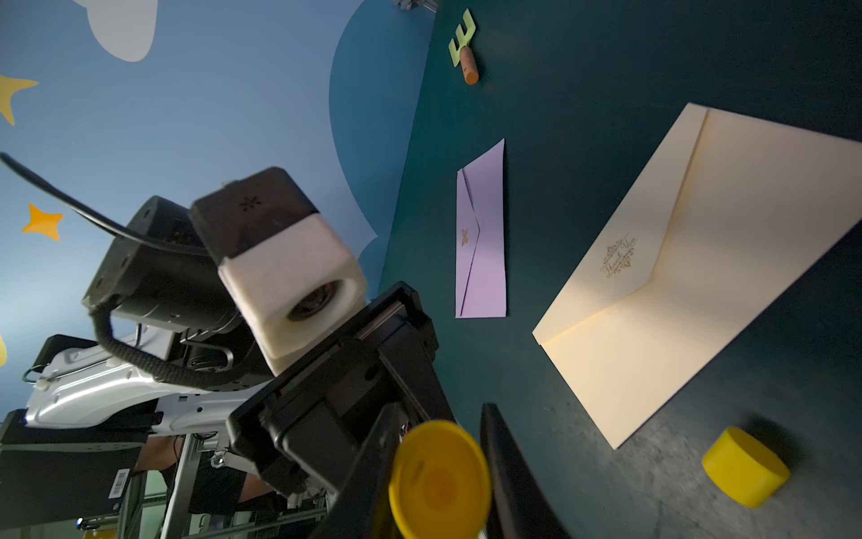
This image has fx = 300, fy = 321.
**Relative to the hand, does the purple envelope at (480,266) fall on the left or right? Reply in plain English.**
Easy: right.

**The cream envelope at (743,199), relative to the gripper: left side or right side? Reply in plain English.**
Right.

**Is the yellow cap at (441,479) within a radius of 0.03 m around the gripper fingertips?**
Yes.

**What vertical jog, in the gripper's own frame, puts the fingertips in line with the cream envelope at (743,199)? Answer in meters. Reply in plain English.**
Go 0.031 m up.

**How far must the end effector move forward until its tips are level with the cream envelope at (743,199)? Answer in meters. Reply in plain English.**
0.119 m.

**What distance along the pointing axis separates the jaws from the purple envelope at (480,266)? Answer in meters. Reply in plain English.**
It's 0.296 m.

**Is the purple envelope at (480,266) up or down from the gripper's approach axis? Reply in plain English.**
Move down.

